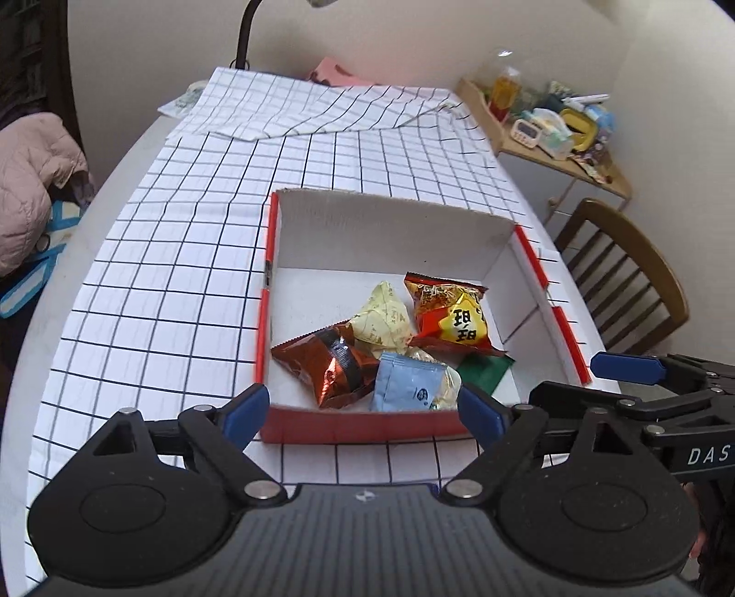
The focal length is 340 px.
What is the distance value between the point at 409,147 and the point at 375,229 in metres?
0.390

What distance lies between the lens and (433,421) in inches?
9.22

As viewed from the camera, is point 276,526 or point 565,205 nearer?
point 276,526

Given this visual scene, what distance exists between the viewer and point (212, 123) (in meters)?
0.558

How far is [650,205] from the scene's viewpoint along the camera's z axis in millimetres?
797

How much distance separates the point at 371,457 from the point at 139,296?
0.971 feet

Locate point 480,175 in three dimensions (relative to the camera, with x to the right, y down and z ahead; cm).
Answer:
(24.1, -27.0, 64.8)

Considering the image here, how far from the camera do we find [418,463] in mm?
292

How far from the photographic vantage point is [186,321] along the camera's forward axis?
1.058 feet

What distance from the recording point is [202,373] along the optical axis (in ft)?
0.971

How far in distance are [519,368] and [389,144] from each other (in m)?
0.502

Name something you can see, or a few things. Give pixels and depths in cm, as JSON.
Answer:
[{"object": "red-edged white cardboard box", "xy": [359, 430], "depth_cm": 24.1}]

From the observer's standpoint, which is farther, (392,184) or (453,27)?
(453,27)

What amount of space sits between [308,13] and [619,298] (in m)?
1.194

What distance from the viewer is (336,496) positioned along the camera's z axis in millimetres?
58

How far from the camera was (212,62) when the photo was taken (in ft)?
2.396

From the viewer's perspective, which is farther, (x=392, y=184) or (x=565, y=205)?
(x=565, y=205)

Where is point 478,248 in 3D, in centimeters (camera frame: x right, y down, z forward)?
(14.0, -7.0, 39.9)
